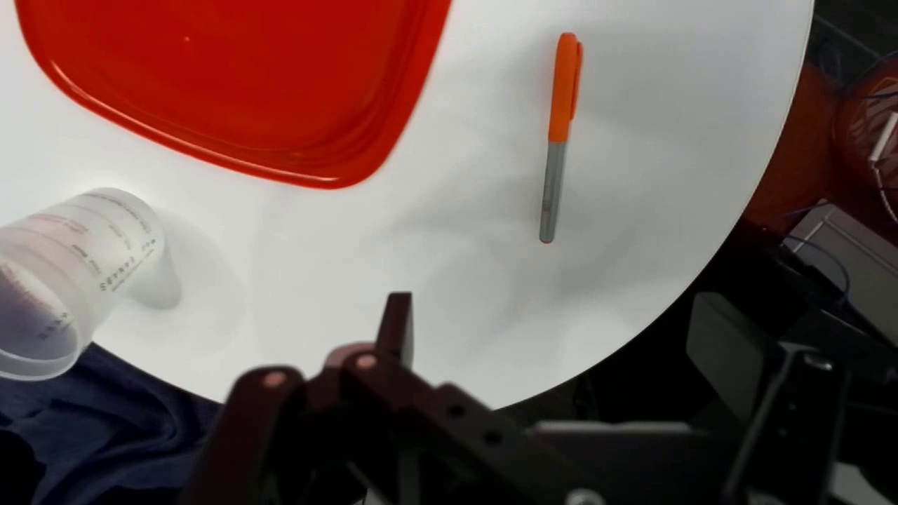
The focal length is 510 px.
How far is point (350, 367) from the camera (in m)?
0.113
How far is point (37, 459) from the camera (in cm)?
57.7
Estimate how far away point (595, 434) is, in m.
0.095
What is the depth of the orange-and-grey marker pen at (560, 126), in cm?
34.6
